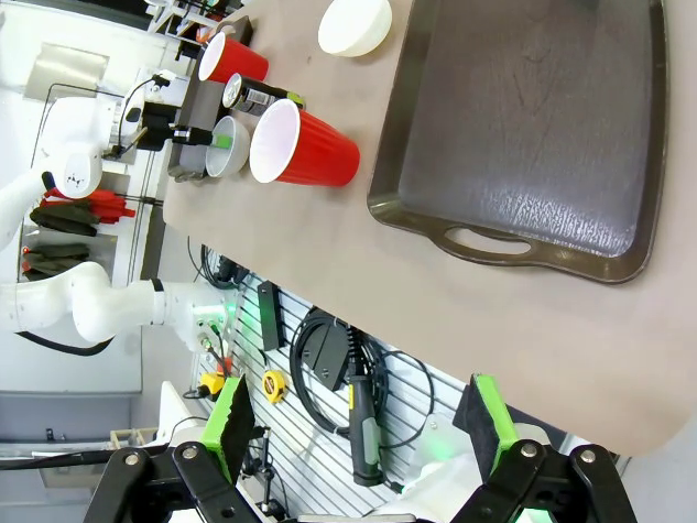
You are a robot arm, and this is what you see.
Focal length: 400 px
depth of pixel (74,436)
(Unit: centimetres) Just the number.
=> 395.6
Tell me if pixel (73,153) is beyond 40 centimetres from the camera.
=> yes
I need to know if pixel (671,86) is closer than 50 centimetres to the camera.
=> yes
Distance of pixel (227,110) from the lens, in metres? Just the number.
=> 0.783
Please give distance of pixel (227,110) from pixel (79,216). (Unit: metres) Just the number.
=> 3.401
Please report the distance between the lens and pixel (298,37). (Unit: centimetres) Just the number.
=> 62.1
